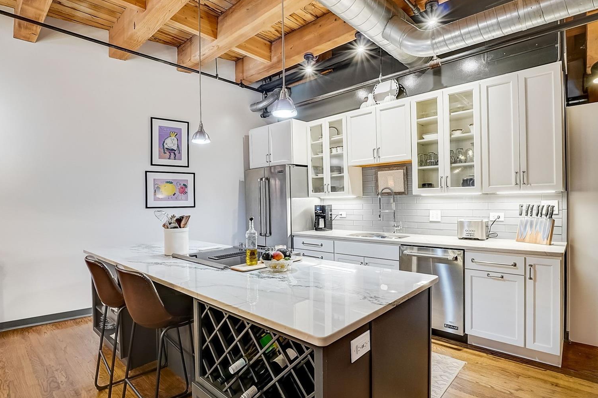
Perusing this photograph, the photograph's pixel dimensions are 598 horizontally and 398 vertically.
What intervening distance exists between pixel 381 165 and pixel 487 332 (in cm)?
217

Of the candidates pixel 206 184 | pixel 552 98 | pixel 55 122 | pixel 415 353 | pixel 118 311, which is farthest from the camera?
pixel 206 184

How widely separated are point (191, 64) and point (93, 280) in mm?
3205

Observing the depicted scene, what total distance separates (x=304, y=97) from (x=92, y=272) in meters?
3.80

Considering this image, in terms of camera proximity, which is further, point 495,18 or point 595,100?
point 595,100

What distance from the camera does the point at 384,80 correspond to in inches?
155

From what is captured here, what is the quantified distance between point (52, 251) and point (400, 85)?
14.4ft

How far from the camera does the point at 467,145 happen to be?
128 inches

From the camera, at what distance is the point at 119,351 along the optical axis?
265 centimetres

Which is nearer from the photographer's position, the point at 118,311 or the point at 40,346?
the point at 118,311

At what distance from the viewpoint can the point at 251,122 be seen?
5396 millimetres

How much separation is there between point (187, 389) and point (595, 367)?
3102 mm

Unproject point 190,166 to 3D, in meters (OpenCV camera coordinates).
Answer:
(-1.54, -0.46, 4.65)

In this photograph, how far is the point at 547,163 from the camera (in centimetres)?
277

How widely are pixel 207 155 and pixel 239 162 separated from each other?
57cm

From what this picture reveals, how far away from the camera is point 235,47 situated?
4.00 meters

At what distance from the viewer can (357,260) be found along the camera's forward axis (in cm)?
361

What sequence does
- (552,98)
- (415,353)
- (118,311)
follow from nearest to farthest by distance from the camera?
(415,353)
(118,311)
(552,98)

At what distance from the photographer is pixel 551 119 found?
8.98 feet

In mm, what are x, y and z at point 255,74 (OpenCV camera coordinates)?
(-656, -1873, 4890)

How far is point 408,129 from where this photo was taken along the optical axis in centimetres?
357

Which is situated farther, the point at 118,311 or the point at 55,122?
the point at 55,122

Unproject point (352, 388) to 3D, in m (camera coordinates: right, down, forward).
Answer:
(0.21, 0.73, 1.24)
